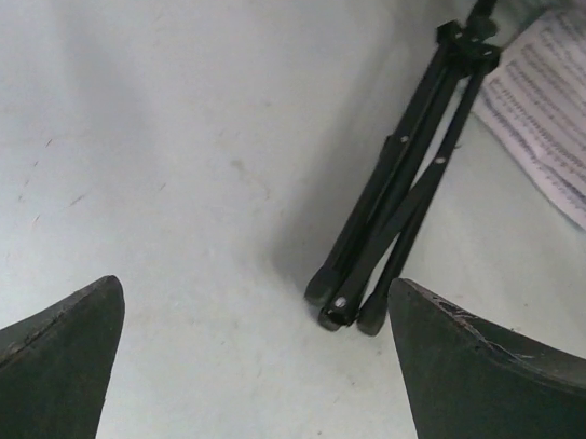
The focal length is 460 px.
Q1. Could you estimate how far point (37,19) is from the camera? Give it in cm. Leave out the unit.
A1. 34.6

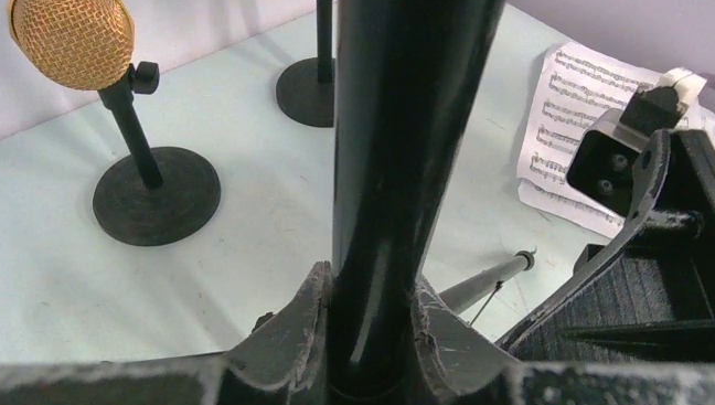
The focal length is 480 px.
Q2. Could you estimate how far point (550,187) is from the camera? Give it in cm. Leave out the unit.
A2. 49.9

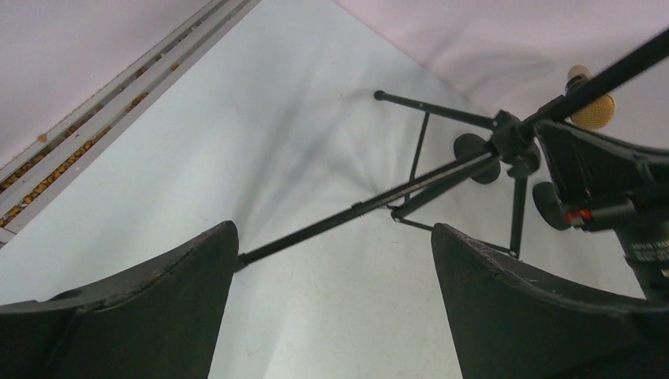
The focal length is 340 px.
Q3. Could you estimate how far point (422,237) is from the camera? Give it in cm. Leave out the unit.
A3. 53.2

